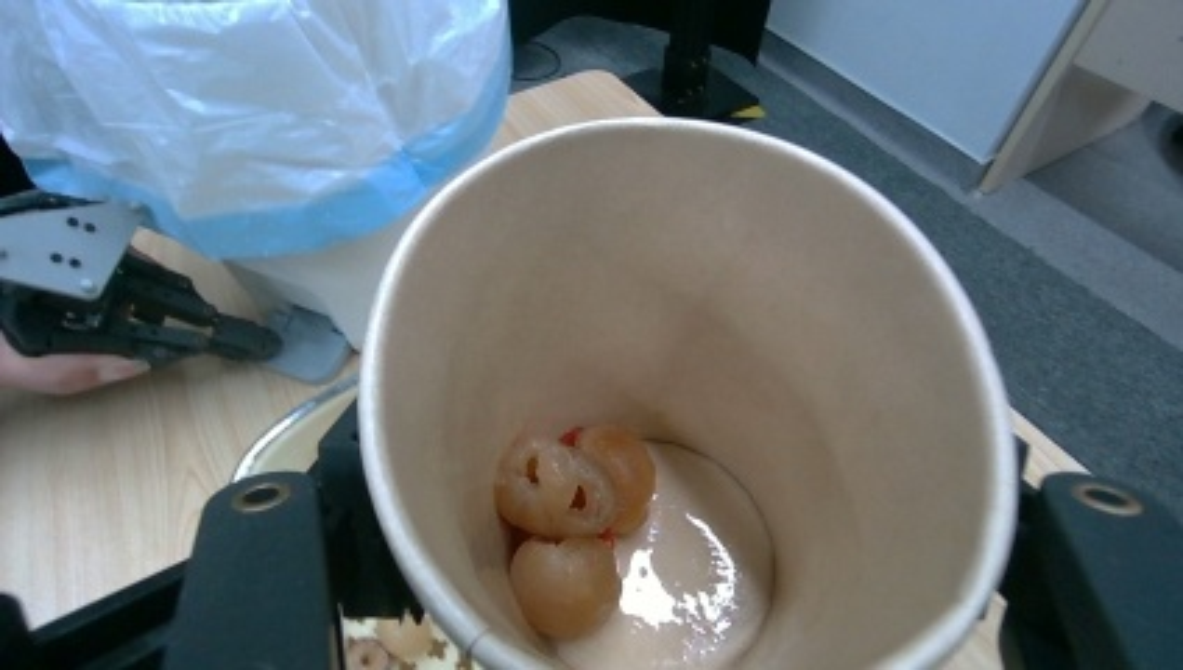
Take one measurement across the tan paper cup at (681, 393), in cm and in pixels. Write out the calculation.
Actual size ~ 7.3 cm
Edges: (361, 393), (1003, 393)
Apparent size = 1003 - 361 = 642 px
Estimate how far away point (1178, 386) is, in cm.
110.0
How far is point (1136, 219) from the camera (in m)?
1.364
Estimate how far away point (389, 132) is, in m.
0.297
